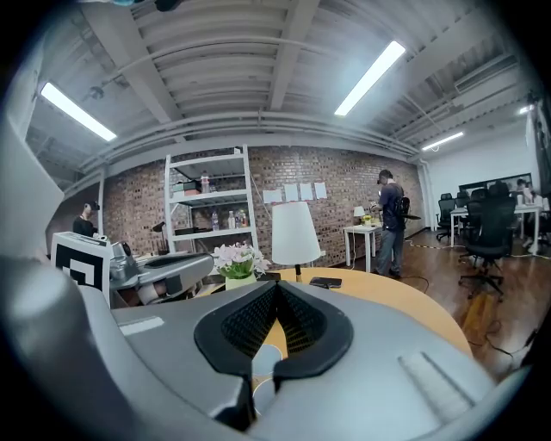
| pixel (342, 222)/pixel (171, 189) closer to camera | pixel (171, 189) |
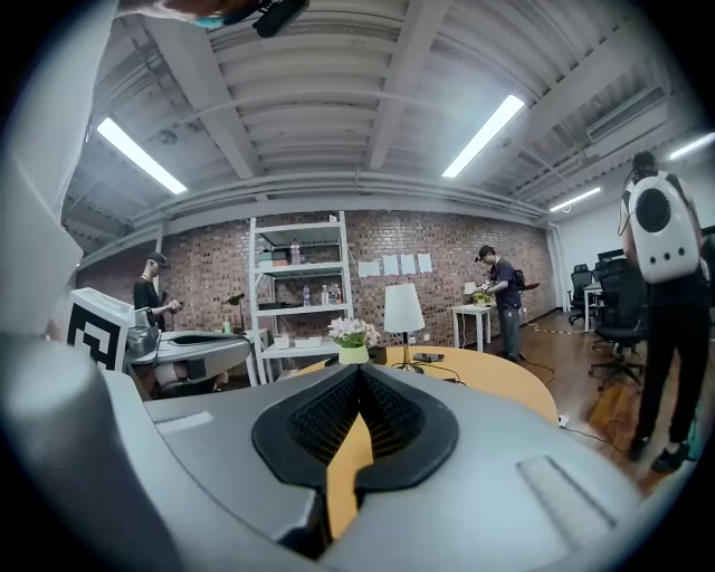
| the tabletop near (491, 374)/pixel (474, 150) closer to camera | tabletop near (491, 374) |
